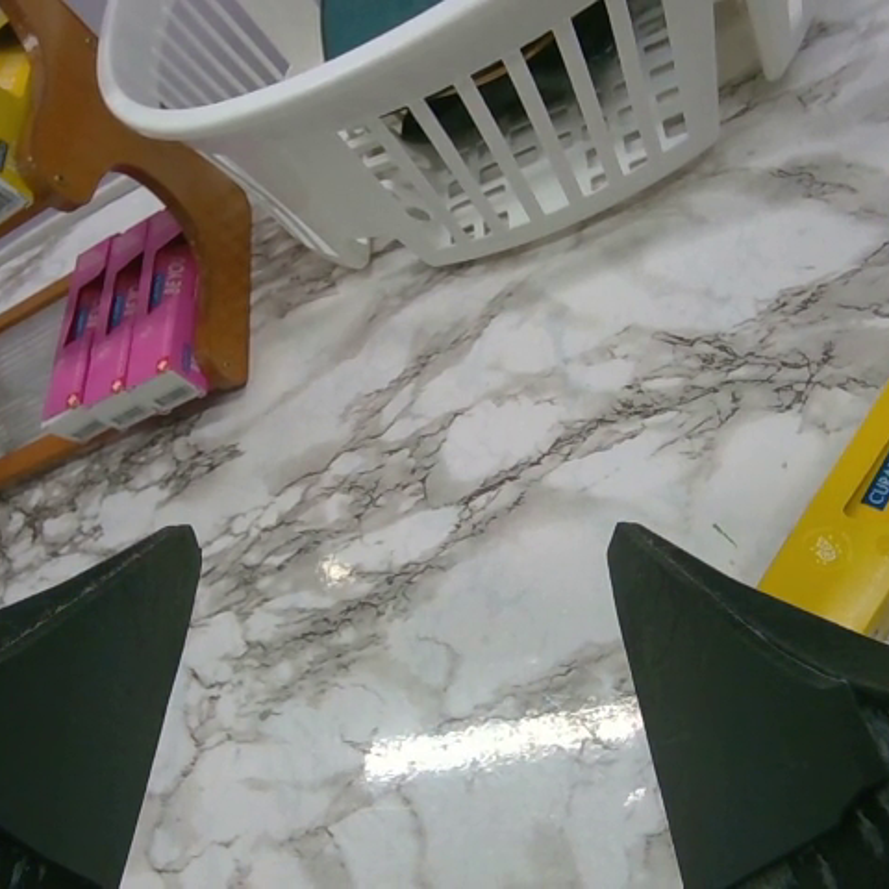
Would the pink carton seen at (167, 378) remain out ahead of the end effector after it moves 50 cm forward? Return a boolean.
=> False
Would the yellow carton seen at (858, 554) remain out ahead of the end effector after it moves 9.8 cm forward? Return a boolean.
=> False
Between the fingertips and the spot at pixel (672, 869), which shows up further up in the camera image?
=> The fingertips
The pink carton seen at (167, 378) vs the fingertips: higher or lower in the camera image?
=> Higher
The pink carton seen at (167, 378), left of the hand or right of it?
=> Left
